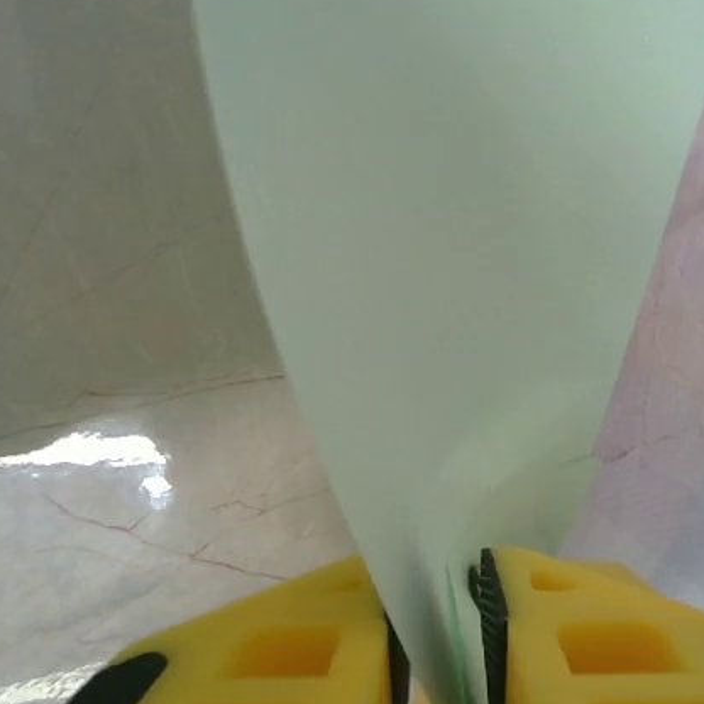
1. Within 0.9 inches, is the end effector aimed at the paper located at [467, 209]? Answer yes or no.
no
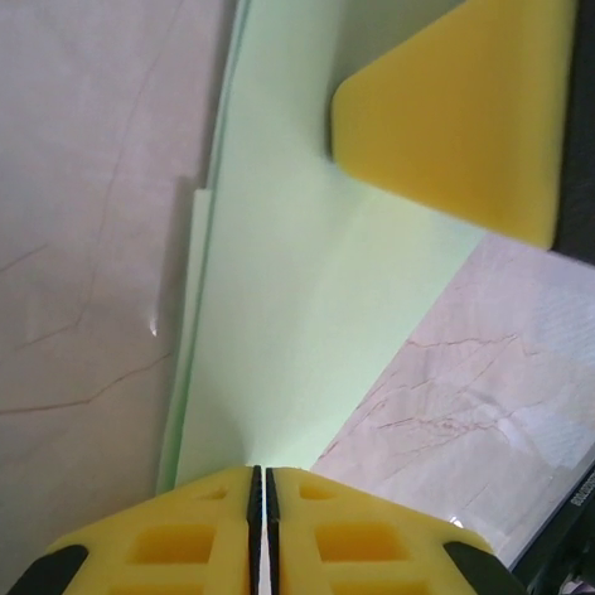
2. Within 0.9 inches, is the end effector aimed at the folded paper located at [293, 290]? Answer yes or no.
no
